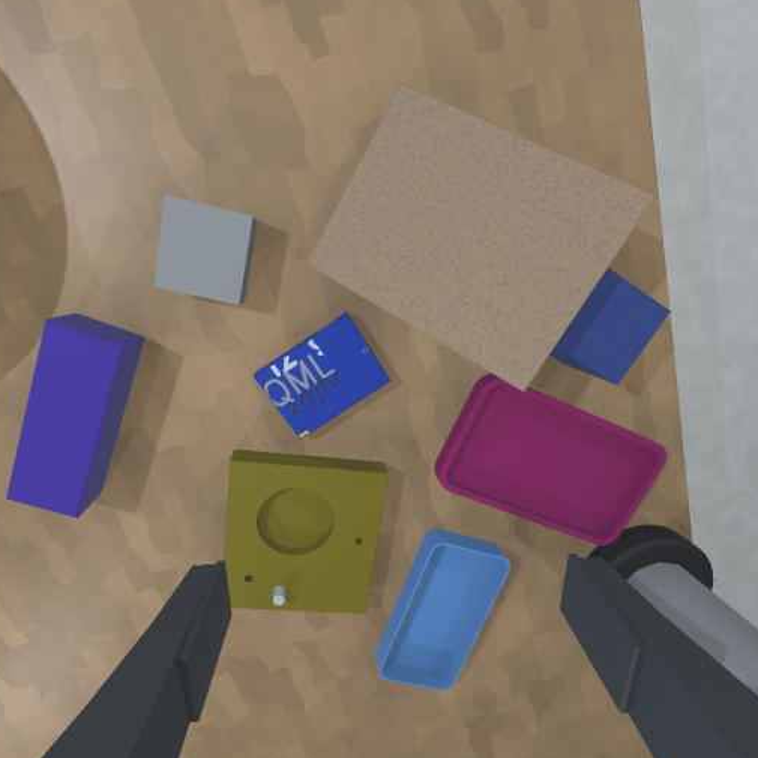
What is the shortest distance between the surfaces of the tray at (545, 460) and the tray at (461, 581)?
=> 0.028 m
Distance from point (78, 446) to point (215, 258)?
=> 0.119 m
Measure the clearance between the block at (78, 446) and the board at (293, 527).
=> 0.065 m
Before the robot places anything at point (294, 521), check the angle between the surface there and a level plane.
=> 0 deg
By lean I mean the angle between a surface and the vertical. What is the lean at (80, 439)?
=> 90 deg
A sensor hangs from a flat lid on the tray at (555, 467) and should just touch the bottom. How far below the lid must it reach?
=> 0.008 m
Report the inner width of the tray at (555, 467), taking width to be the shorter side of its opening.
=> 0.069 m
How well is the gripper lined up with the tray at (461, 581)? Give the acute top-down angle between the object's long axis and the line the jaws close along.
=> 70 deg
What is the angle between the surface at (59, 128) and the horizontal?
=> 0 deg
